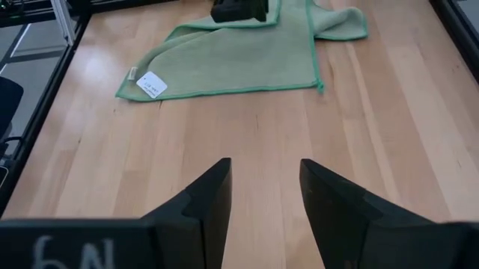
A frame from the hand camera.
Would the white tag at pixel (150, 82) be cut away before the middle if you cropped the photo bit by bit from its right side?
No
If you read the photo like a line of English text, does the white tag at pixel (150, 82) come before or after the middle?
Before
